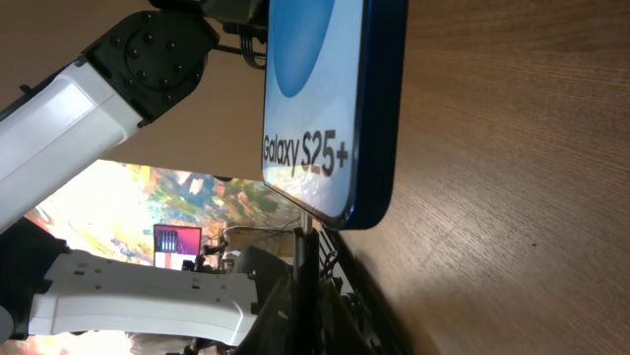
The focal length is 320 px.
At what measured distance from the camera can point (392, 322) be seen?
38.6 centimetres

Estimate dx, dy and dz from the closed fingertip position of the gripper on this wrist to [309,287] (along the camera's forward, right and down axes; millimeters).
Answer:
(-11, -1, -6)

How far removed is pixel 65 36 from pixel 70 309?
0.667 m

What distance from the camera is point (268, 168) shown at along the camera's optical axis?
106 millimetres

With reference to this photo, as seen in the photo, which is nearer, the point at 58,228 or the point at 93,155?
the point at 93,155

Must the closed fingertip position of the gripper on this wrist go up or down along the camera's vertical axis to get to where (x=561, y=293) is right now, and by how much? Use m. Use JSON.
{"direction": "down", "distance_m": 0.043}

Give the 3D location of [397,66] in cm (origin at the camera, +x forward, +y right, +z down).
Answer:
(5.0, 1.3, -1.7)

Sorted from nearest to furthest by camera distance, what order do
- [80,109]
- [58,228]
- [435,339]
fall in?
[80,109] < [435,339] < [58,228]

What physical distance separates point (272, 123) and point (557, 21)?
0.257 metres

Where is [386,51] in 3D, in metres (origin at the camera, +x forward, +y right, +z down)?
(0.050, 0.012, -0.020)

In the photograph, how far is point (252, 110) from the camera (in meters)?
0.819

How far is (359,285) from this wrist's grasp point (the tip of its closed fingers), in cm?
37.7

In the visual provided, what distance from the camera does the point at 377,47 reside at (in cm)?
4.9

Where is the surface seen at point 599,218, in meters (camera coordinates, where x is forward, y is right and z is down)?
(0.198, 0.180, 0.026)

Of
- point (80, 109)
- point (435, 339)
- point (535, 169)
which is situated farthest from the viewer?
point (435, 339)

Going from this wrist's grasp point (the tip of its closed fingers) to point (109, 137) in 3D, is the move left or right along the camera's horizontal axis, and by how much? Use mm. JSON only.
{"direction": "left", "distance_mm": 147}

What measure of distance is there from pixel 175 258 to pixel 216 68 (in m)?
1.917

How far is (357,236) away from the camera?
49.3 cm

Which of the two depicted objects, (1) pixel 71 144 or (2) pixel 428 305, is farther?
(2) pixel 428 305

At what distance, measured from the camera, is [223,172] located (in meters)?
0.846

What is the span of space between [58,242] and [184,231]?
2118mm

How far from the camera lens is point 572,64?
22.3cm

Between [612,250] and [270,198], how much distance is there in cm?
247.8

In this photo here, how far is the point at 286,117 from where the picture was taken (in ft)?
0.285

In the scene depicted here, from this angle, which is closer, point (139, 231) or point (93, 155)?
point (93, 155)

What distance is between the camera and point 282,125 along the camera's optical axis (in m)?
0.091
